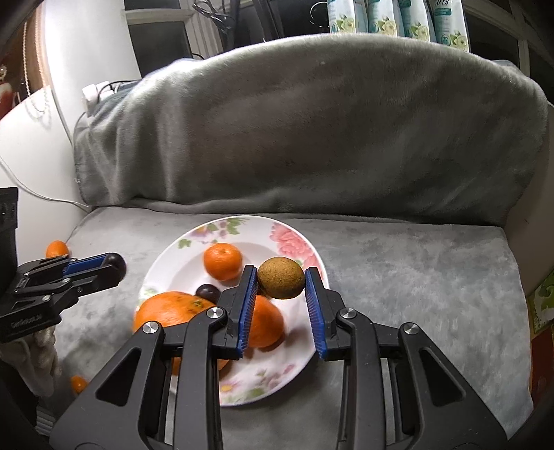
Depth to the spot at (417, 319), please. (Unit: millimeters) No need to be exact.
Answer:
~133 millimetres
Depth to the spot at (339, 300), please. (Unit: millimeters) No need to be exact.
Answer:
~89 millimetres
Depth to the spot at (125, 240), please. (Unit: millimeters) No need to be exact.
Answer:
~283 millimetres
